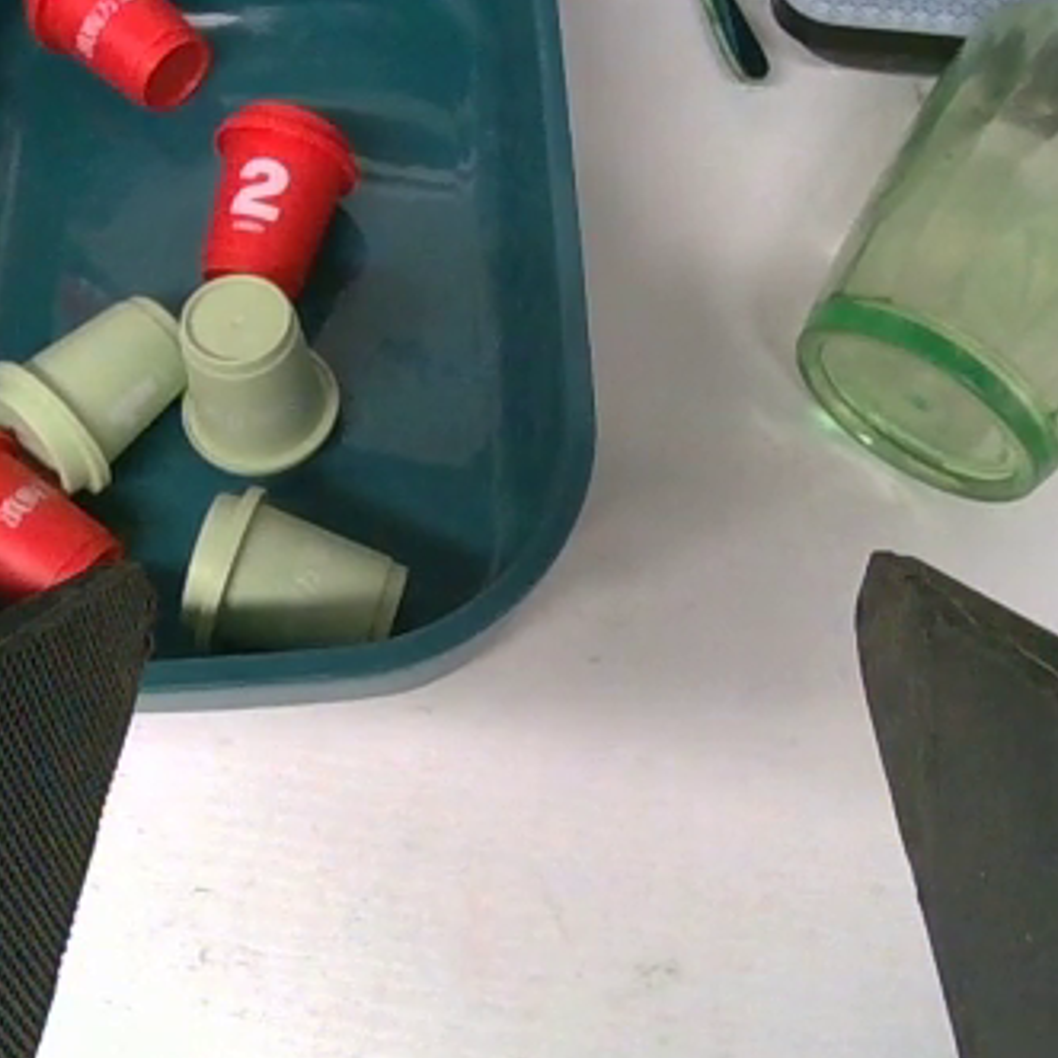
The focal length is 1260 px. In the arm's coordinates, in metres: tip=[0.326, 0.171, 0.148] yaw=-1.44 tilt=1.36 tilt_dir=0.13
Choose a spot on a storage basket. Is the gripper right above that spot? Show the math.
Storage basket: at (544, 87)
Where the gripper would land: (496, 828)
Error right in the picture ≈ 0.013 m
Error up in the picture ≈ 0.144 m
Picture right, in the arm's axes = (cos(yaw), sin(yaw)) = (cos(-1.44), sin(-1.44)) = (0.130, -0.991)
Picture up, in the arm's axes = (-sin(yaw), cos(yaw)) = (0.991, 0.130)
Move = error right × picture right + error up × picture up = 0.013 × (0.130, -0.991) + 0.144 × (0.991, 0.130) = (0.144, 0.006) m
New position = tip + move = (0.326, 0.171) + (0.144, 0.006) = (0.470, 0.177) m
Distance to move = √(0.144² + 0.006²) = 0.144 m
Lined up (within 0.02 m)? 0.144 ≥ 0.02, so no
